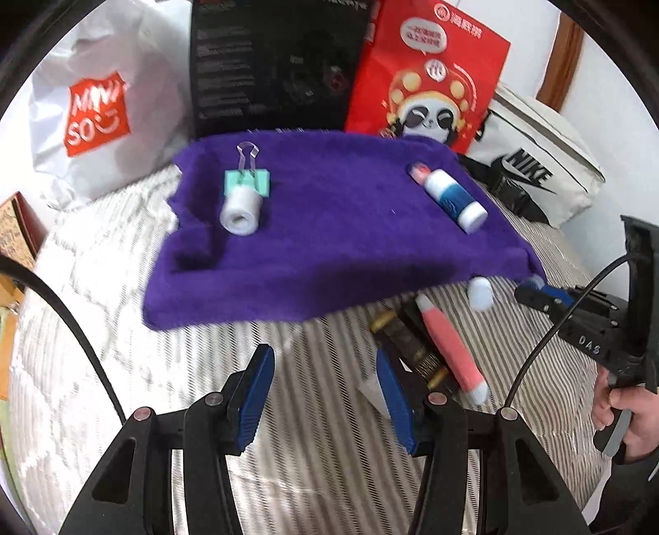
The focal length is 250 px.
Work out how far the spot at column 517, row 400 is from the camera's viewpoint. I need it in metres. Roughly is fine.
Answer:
Roughly 0.15 m.
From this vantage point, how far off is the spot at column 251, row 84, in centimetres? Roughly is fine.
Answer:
22 cm from the camera.
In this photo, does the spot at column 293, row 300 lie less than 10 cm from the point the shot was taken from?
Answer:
No
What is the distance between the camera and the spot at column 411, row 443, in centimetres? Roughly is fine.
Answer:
I'd estimate 6 cm.
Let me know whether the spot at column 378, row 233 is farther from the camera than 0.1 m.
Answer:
Yes
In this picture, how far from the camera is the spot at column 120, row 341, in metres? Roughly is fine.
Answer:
It's about 0.14 m away.
